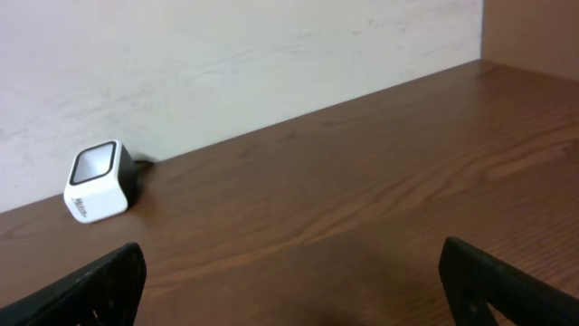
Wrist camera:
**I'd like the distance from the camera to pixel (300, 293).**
Approx. 268 mm.

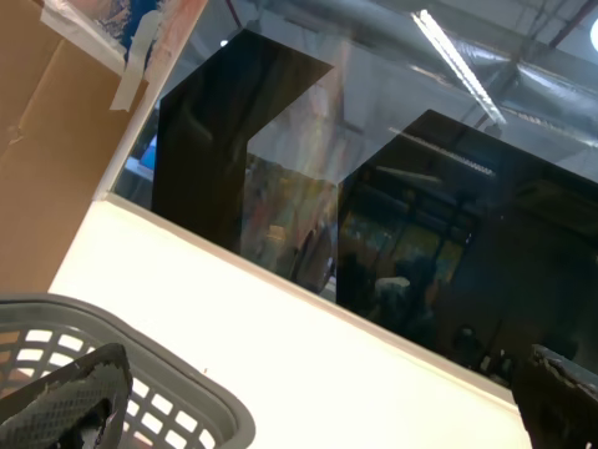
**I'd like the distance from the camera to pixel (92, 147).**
Approx. 726 mm.

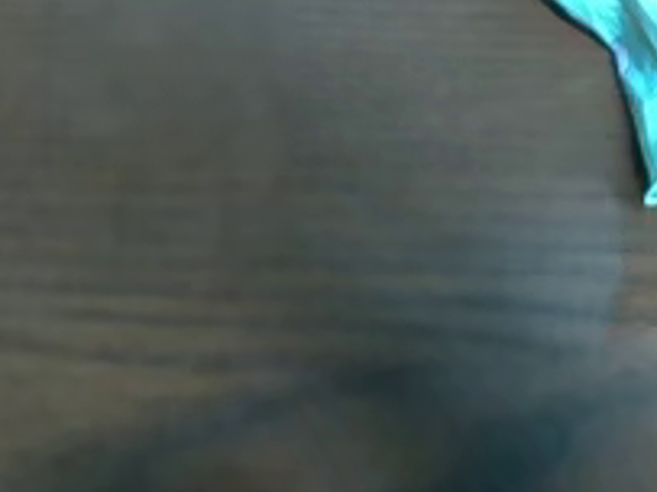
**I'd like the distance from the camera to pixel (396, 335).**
Approx. 239 mm.

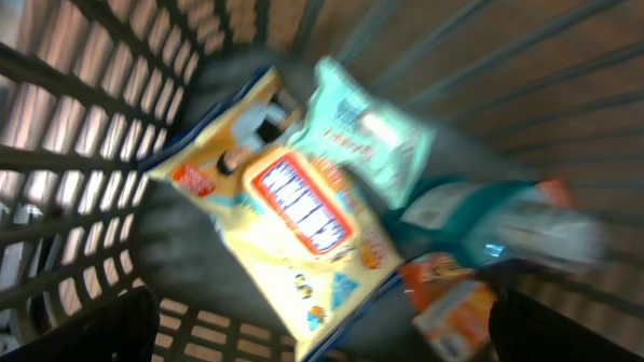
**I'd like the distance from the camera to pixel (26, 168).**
Approx. 163 mm.

